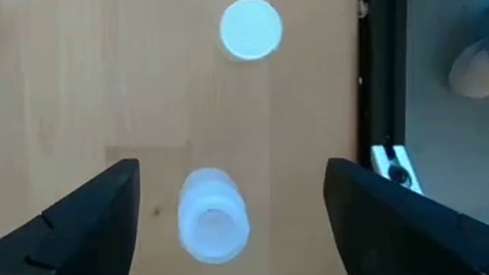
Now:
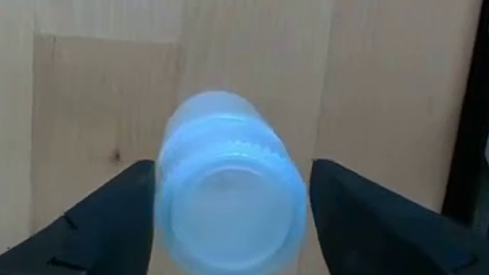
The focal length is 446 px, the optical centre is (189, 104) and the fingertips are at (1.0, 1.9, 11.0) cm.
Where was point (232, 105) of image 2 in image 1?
[215, 175]
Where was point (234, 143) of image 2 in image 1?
[214, 201]
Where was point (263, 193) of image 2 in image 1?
[230, 223]
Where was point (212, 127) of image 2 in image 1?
[204, 188]
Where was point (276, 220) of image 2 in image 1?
[235, 236]
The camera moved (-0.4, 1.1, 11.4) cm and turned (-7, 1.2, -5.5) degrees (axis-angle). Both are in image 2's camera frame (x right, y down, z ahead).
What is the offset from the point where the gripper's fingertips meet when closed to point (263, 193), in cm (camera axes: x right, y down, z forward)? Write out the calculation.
Match in image 1: (230, 223)
Lens distortion: small
Without the rotation = (230, 223) rotated by (7, -1.2, 5.5) degrees = (211, 169)
Parallax in x = 211 - 263 = -52 px
Pixels from centre = 211 - 189 = 22 px
Depth = (focal length × move right - pixels from centre × move ahead) / parallax = (446 × (-0.4) - 22 × 11.4) / (-52) = (-178.4 - 250.8) / (-52) = -429.2 / (-52) = 8.3 cm
Right of the camera = (x - centre x) × depth / focal length = (263 - 189) × 8.3 / 446 = 1.4 cm
Down from the camera = (y - centre y) × depth / focal length = (193 - 104) × 8.3 / 446 = 1.7 cm
From the fingertips = (right, down, depth) - fingertips = (1.4, 1.7, 8.3) - (1.0, 1.9, 11.0) = (0.4, -0.2, -2.7) cm
Would the fingertips close on that exact spot? maybe
